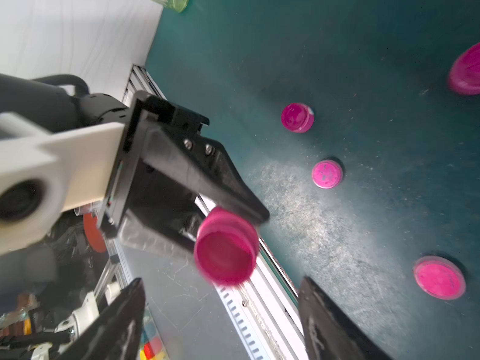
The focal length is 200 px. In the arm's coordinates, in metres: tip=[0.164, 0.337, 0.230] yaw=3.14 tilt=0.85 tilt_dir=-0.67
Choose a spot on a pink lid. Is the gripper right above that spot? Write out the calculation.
Pink lid: pixel (440, 278)
Spot straight below the gripper: (224, 286)
Gap right in the picture ≈ 0.089 m
Gap up in the picture ≈ -0.037 m (measured parallel to the ground, though from here the point appears above the landing spot)
Picture right, in the arm's axes = (cos(yaw), sin(yaw)) = (cos(3.14), sin(3.14)) = (-1.000, 0.002)
Picture up, in the arm's axes = (-sin(yaw), cos(yaw)) = (-0.002, -1.000)
Move = gap right · picture right + gap up · picture up = 0.089 · (-1.000, 0.002) + (-0.037) · (-0.002, -1.000) = (-0.089, 0.037) m
Goal = tip + move = (0.164, 0.337) + (-0.089, 0.037) = (0.075, 0.374) m
Distance to move = √((-0.089)² + 0.037²) = 0.096 m
Lined up (within 0.02 m)? 0.096 ≥ 0.02, so no
